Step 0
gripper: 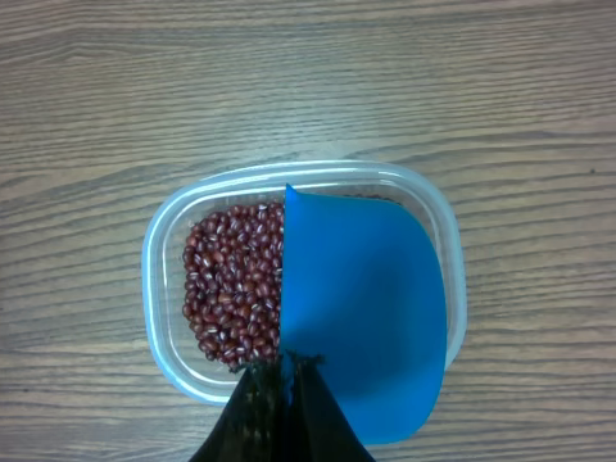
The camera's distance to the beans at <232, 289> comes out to 9 inches.
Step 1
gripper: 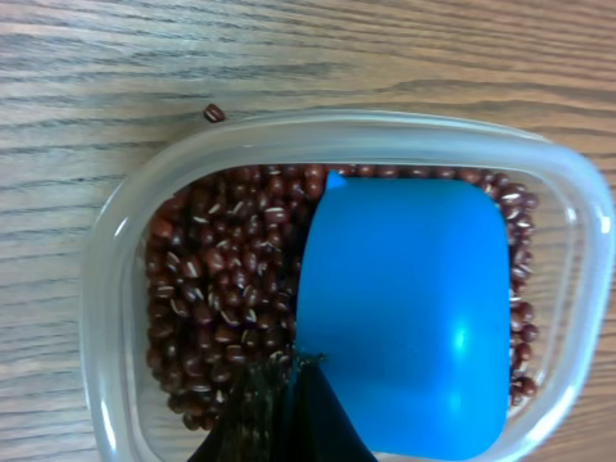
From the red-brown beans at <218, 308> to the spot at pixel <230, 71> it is 3 inches.
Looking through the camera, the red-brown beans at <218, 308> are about 5 inches away.
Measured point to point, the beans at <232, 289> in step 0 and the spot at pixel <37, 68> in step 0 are 9 inches apart.
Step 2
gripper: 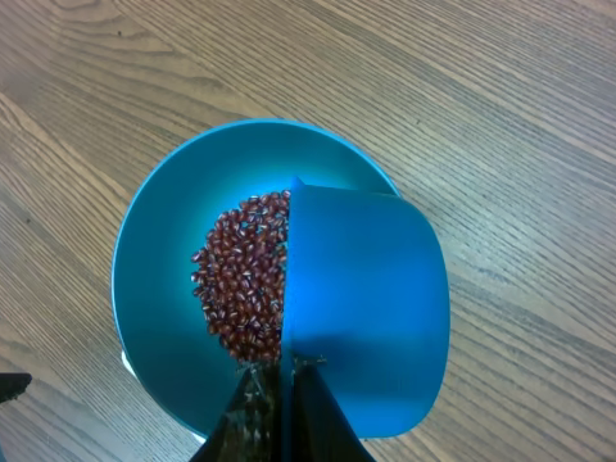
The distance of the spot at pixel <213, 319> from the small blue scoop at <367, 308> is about 7 inches.
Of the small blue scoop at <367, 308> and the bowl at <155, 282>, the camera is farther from the bowl.
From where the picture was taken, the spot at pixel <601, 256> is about 11 inches away.
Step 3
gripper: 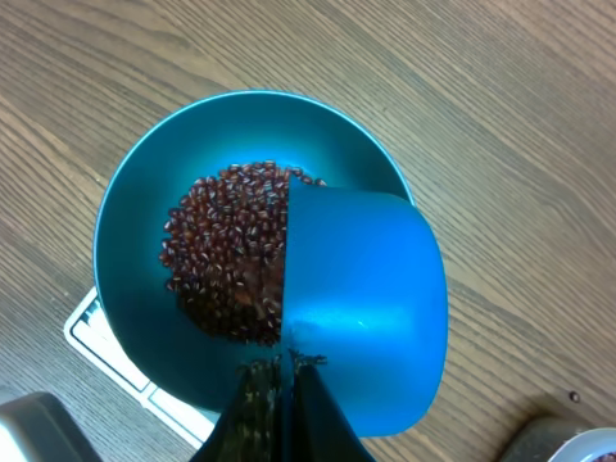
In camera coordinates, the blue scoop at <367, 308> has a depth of 4 inches.
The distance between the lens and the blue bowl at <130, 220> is 9 inches.
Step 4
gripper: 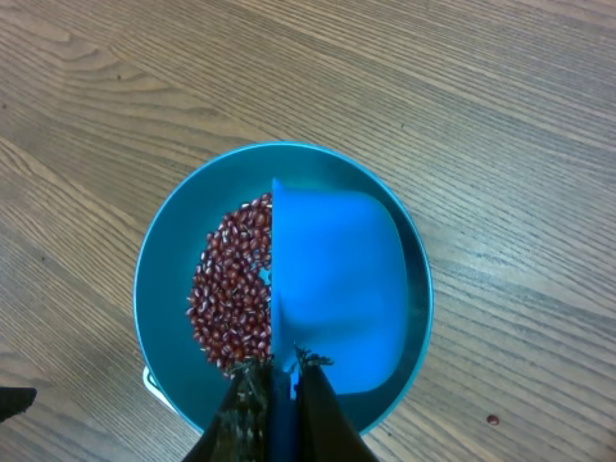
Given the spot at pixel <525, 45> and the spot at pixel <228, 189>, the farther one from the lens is the spot at pixel <525, 45>.
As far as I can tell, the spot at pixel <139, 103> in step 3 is 12 inches from the camera.
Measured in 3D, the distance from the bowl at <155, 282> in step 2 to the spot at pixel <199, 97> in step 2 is 6 inches.
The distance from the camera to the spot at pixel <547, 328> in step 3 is 13 inches.
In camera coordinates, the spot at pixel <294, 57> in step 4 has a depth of 14 inches.
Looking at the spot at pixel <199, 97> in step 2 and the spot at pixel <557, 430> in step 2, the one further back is the spot at pixel <199, 97> in step 2.
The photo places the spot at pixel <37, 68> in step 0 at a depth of 11 inches.
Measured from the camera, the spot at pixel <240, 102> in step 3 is 9 inches away.
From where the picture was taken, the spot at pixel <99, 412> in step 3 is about 12 inches away.
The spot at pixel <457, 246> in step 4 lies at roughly 12 inches from the camera.
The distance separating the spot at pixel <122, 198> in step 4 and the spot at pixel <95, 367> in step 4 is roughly 6 inches.
